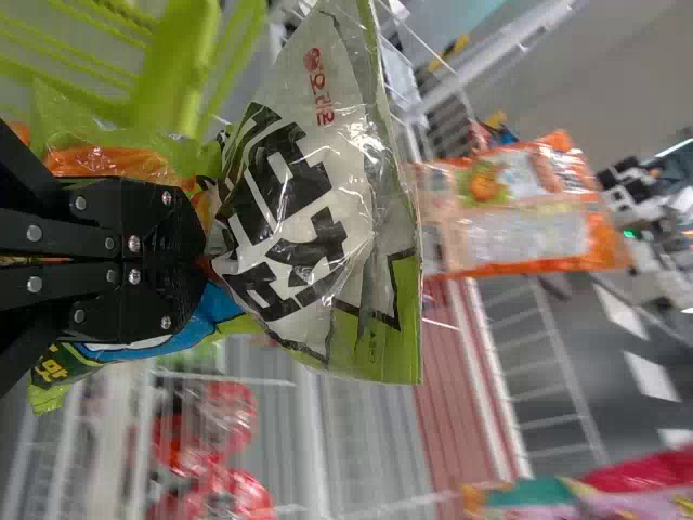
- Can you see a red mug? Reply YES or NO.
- NO
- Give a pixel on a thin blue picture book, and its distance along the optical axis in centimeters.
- There isn't a thin blue picture book in this view.
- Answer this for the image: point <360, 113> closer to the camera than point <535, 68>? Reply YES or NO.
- YES
